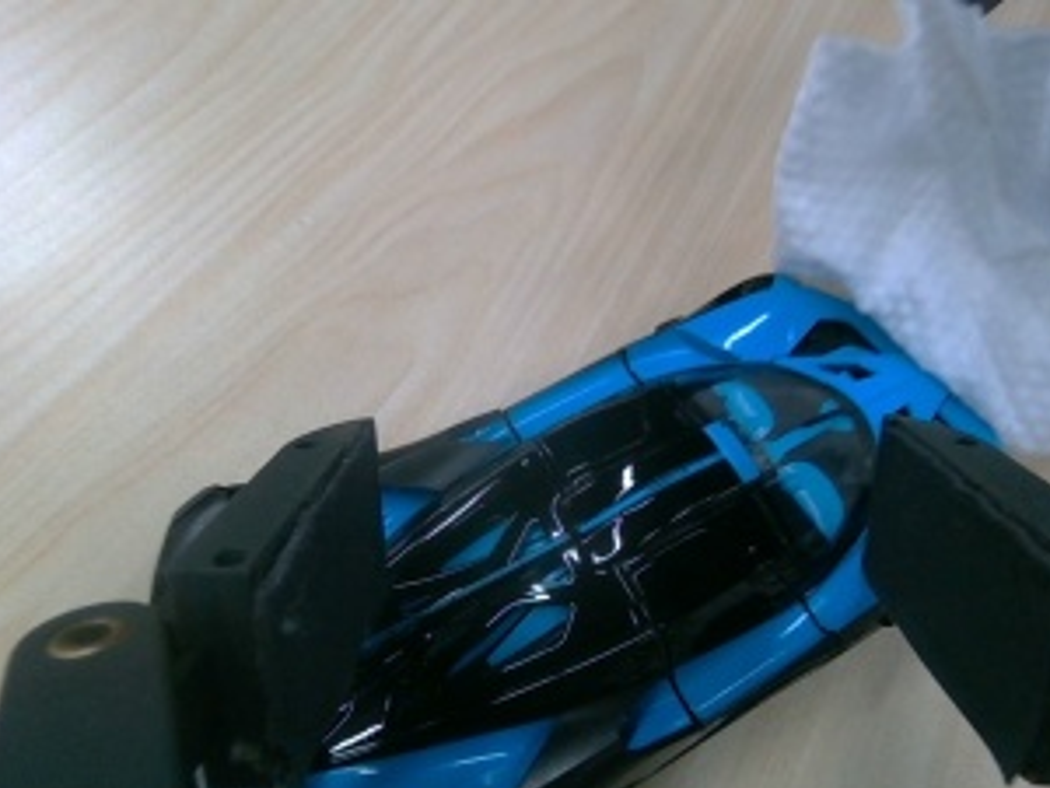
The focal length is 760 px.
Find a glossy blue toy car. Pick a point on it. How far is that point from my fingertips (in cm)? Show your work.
Where the fingertips would meet: at (618, 471), depth ≈ 11.4 cm
Glossy blue toy car: at (628, 520), depth ≈ 11.7 cm
Forward = object depth - fingertip depth = 11.7 - 11.4 = 0.3 cm
Right of the fingertips ≈ 0.2 cm
Down from the fingertips ≈ 0.8 cm
Total distance = √(forward² + right² + down²) = √(0.3² + 0.2² + 0.8²) = 0.9 cm
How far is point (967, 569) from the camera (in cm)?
7.6
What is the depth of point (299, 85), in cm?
21.8
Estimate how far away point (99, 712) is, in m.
0.056
